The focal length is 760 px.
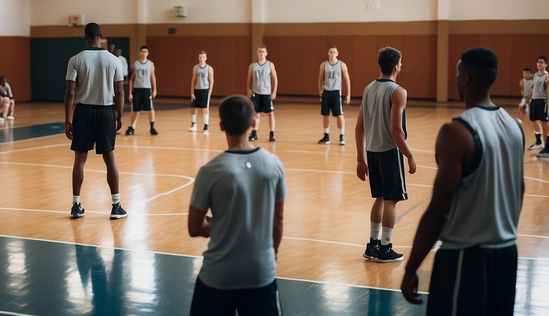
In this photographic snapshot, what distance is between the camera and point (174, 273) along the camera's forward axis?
5803 millimetres

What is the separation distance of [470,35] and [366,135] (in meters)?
18.6

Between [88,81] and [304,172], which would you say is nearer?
[88,81]

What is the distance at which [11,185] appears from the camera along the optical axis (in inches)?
382

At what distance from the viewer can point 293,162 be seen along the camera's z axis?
39.6 ft

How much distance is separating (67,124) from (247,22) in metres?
18.7

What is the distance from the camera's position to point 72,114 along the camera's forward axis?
7731 millimetres

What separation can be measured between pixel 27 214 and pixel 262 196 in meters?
5.38

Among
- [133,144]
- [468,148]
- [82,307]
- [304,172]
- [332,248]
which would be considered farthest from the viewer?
[133,144]

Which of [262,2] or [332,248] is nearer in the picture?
[332,248]

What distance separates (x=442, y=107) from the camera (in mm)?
23407

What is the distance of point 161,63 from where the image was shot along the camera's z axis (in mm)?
26567

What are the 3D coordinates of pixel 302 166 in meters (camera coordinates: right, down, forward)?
(0.42, 0.12, 11.66)

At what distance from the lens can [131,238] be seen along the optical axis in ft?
22.7

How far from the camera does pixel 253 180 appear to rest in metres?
3.19

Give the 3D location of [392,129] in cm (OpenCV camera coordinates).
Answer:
(90, -22, 591)

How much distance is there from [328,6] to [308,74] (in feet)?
7.53

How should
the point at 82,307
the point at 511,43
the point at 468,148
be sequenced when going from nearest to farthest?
the point at 468,148 < the point at 82,307 < the point at 511,43

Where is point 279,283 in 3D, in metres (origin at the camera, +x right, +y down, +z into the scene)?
(0.03, 0.91, 5.59)

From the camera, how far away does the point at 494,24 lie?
23.5 m

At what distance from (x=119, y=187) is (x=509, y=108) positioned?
646 inches

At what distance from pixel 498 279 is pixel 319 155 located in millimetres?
9684

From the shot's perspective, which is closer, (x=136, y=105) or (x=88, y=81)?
(x=88, y=81)
